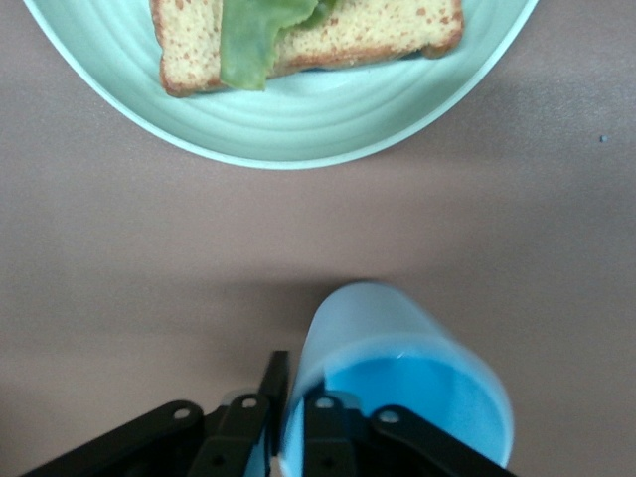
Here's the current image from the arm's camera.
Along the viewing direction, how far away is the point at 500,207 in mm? The z-distance from the camera to the point at 500,207 is 184 millimeters.
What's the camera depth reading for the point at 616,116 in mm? Seen from the camera, the point at 616,116 lies at a depth of 169 millimeters.
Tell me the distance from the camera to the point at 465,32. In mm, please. The point at 465,32 has a depth from the camera of 148 millimeters.
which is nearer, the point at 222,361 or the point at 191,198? Of the point at 222,361 and the point at 191,198, the lower depth value goes to the point at 191,198.
